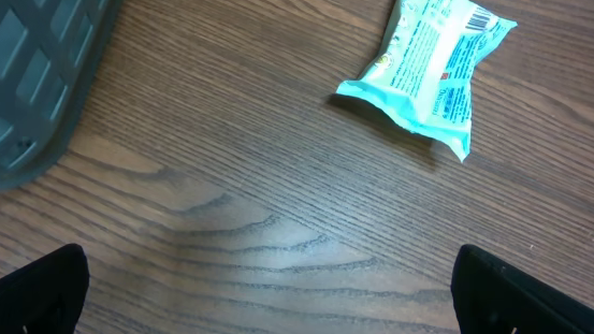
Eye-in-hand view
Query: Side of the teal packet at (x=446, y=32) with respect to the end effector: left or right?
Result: right
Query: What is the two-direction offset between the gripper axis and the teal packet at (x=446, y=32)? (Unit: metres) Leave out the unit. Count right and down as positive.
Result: (0.120, -0.036)
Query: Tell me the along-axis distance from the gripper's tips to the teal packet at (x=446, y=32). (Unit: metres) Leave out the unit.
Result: 0.167
